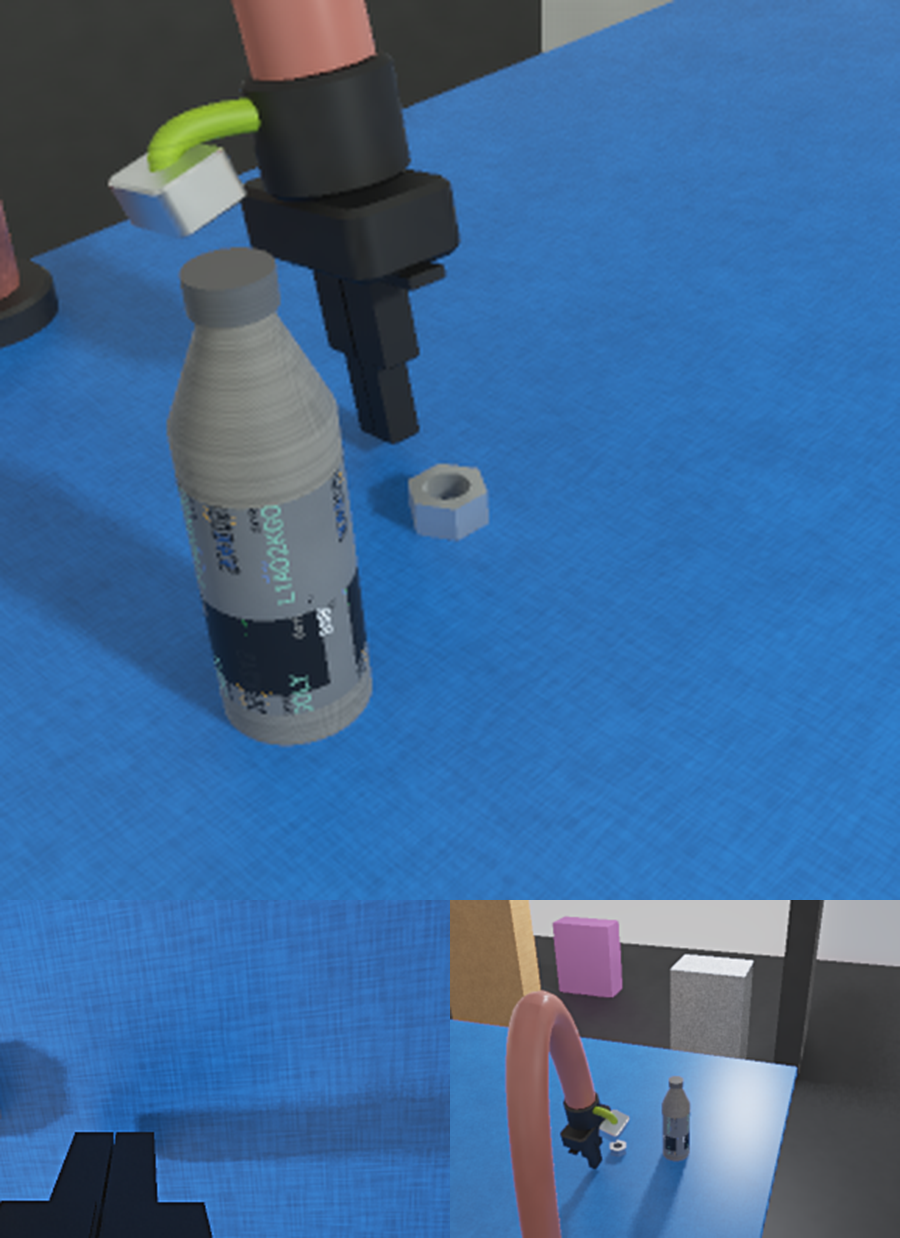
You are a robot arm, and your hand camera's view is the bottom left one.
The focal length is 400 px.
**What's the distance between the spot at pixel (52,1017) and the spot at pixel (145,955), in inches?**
About 1.5 in apart.

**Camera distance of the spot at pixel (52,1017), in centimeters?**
Somewhere near 13.0 cm.

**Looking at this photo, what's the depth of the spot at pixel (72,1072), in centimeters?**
The spot at pixel (72,1072) sits about 13.5 cm away.

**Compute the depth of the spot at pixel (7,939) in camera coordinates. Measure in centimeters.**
About 12.2 cm from the camera.

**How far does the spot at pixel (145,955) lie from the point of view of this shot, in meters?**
0.126 m or so.

